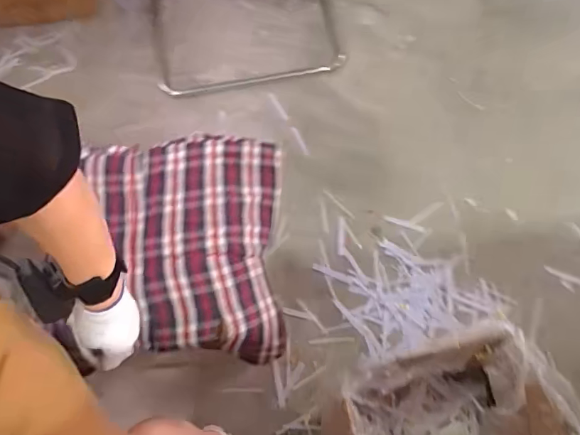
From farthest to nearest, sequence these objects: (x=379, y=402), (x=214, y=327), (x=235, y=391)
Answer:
(x=235, y=391), (x=379, y=402), (x=214, y=327)

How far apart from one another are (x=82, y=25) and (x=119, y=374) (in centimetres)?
115.7

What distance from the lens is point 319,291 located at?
118.9cm

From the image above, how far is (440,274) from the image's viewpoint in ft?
3.886

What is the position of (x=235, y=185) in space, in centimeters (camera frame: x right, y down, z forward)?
(-8.8, -5.2, 73.1)

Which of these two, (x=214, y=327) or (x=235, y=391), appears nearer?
(x=214, y=327)

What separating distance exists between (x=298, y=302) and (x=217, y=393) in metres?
0.295

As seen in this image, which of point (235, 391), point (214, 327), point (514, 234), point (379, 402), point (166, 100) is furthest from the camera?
point (166, 100)

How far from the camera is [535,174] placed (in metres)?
1.307

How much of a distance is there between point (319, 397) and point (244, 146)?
660 mm

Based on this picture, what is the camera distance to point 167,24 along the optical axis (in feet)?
5.189

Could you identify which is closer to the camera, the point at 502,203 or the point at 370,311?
the point at 370,311

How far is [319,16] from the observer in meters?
1.535

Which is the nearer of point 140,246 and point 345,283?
point 140,246

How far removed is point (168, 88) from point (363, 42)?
0.664 metres

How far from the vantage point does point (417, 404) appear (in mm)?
948

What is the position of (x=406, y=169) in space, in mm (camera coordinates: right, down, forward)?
(340, -140, 1315)

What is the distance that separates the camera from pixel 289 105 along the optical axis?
141.6 cm

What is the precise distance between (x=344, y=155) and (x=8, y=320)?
1.045 metres

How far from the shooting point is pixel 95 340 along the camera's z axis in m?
0.514

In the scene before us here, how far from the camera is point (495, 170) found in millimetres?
1310

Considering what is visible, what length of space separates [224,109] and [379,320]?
78.9cm

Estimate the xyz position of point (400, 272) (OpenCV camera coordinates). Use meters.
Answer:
(0.294, 0.147, 1.202)
